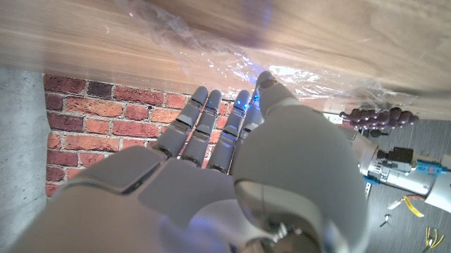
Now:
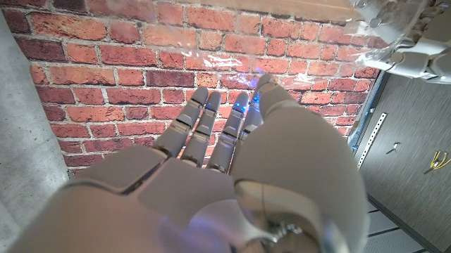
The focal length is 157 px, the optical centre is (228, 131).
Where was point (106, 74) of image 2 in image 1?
[113, 142]
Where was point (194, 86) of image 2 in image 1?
hidden
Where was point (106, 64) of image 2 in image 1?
[114, 135]
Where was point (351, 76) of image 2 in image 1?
hidden
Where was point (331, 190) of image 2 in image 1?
on the gripper
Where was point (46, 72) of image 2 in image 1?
[62, 139]
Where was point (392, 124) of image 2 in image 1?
[378, 194]
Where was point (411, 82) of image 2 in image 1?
hidden
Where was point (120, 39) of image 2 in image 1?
[132, 117]
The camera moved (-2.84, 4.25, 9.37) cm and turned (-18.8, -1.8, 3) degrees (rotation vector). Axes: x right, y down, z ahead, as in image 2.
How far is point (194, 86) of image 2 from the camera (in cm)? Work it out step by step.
In image 1: hidden, so can't triangulate
Depth ≈ 66.7 cm
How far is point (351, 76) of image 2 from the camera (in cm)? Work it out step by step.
In image 1: hidden, so can't triangulate
Depth ≈ 84.5 cm
